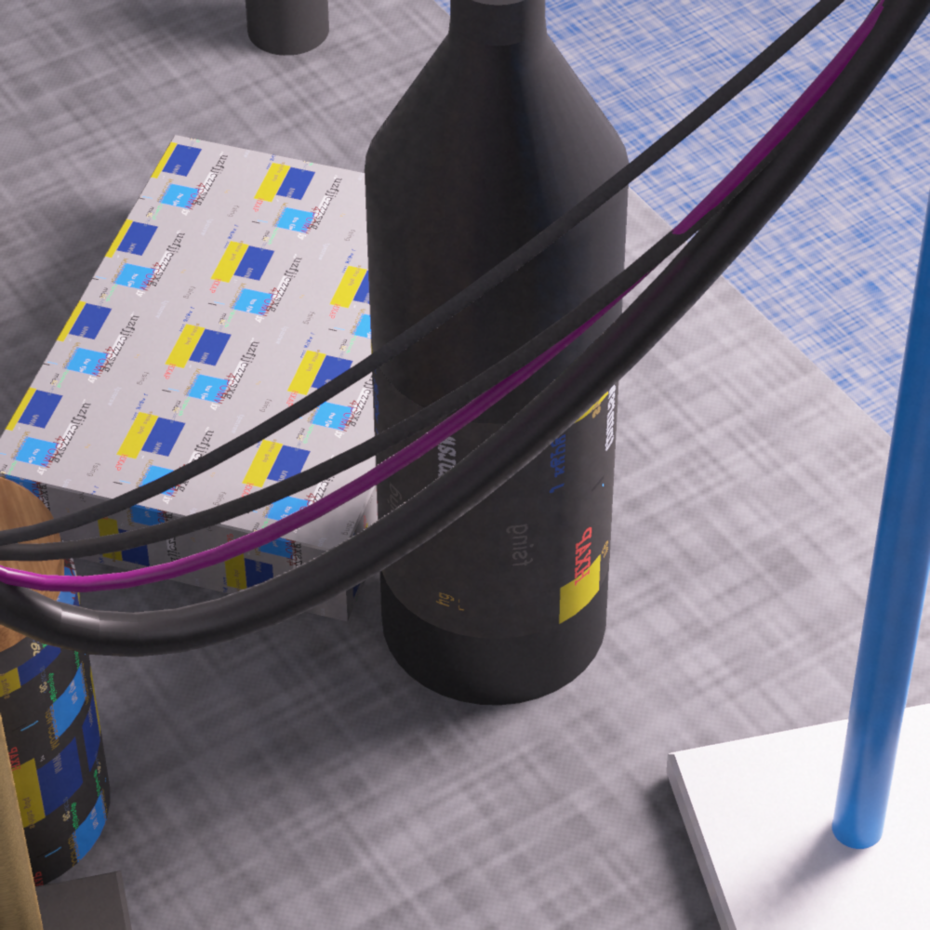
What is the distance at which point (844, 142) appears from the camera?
8.331 feet

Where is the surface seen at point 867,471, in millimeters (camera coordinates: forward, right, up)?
(1168, 165, -2)

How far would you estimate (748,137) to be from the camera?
100.20 inches

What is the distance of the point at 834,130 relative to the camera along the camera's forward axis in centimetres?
76.7

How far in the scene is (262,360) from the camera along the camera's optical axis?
1.155m

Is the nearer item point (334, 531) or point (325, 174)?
point (334, 531)

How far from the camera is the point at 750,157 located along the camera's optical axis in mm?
775

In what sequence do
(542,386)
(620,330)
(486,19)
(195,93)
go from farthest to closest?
(195,93) > (542,386) > (486,19) > (620,330)

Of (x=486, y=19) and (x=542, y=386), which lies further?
(x=542, y=386)

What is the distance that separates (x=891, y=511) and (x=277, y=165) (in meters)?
0.429

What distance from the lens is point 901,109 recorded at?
101.20 inches

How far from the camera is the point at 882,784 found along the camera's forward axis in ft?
3.266

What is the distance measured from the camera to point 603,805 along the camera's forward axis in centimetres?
105.4

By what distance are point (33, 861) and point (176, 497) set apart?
164mm

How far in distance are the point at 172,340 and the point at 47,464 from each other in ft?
0.268

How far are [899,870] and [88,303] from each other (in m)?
0.409

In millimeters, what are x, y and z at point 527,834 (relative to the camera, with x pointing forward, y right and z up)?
(1045, 23, -135)
